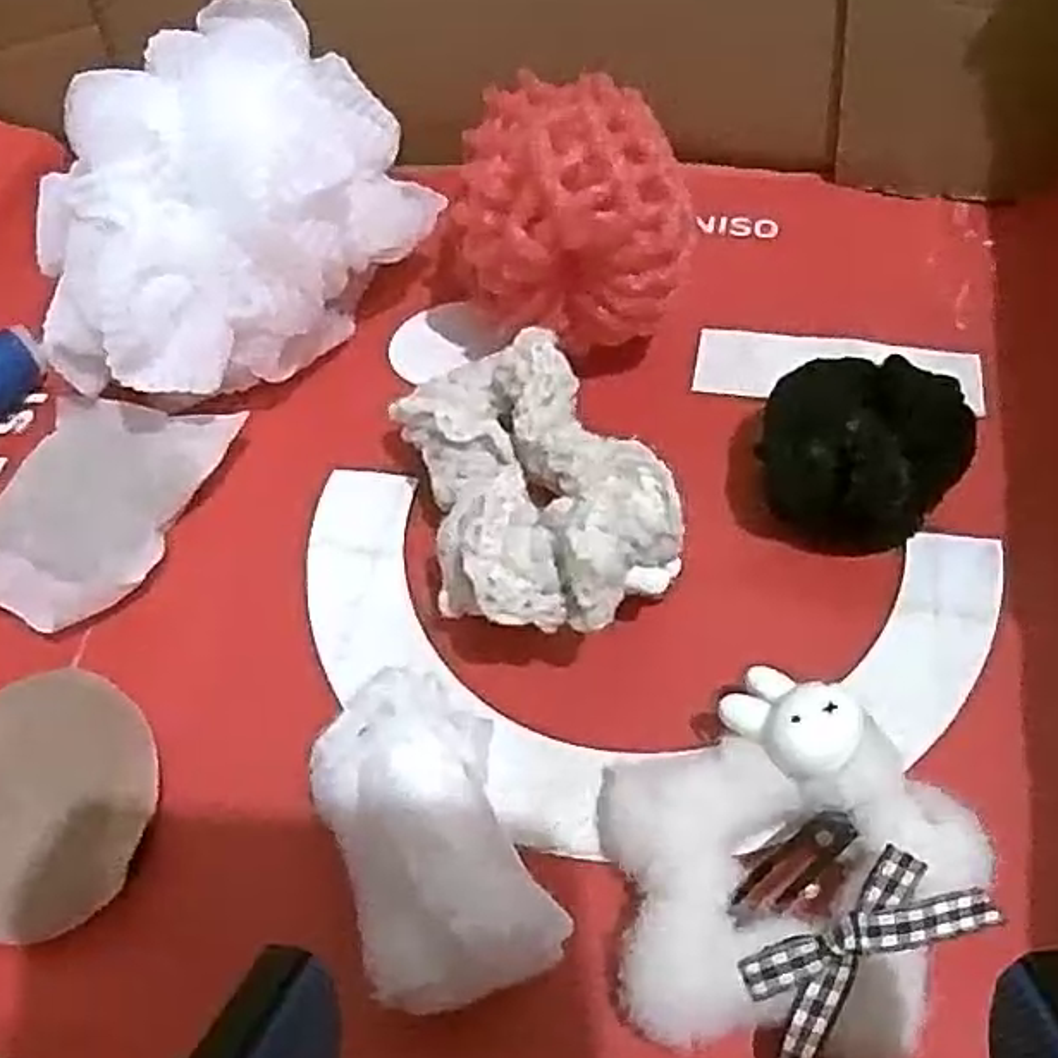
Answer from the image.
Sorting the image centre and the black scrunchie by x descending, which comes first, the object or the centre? the object
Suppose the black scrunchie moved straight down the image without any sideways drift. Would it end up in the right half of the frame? yes
